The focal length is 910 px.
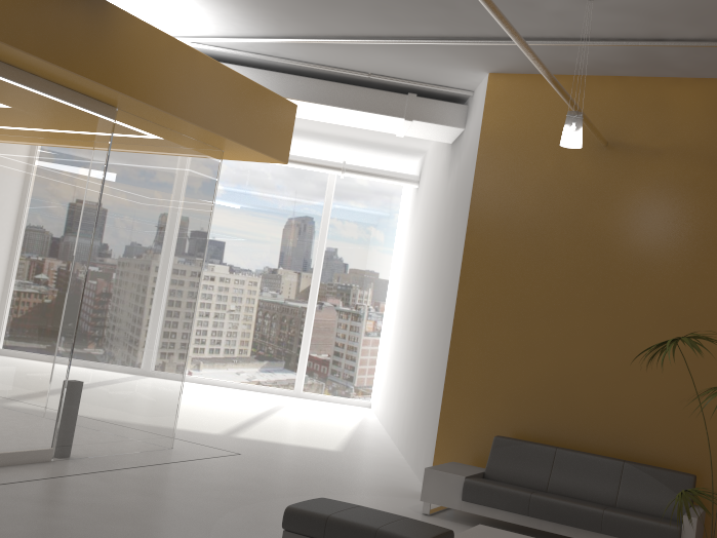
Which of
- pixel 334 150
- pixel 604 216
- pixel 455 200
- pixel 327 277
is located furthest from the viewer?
pixel 327 277

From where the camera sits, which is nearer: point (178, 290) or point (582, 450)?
point (582, 450)

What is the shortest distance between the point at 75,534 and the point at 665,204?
5.99 meters

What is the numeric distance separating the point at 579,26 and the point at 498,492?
4164mm

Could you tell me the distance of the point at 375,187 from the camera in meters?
17.7

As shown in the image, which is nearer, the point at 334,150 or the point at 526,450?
the point at 526,450

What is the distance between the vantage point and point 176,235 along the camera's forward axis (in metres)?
9.58

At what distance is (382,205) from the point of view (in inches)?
698

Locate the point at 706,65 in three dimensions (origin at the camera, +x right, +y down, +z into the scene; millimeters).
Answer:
(3256, -1905, 8326)

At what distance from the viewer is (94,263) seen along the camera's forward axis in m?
8.57

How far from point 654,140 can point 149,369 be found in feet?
18.4

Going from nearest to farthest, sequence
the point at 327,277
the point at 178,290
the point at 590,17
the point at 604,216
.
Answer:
the point at 590,17 → the point at 604,216 → the point at 178,290 → the point at 327,277

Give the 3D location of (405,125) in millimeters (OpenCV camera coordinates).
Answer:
(580, -1758, 11097)

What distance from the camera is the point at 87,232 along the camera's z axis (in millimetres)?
8456

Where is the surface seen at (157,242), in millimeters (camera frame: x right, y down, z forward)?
(-2038, -269, 9323)

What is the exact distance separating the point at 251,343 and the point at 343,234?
8.88ft

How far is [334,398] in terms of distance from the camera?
17.5 meters

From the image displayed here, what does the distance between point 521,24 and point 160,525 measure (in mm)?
5143

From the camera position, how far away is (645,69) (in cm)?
874

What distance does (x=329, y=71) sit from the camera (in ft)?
35.1

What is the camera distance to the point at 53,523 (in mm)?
6396

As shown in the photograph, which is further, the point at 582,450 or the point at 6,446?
the point at 582,450

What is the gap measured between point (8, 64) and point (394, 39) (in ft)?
11.9
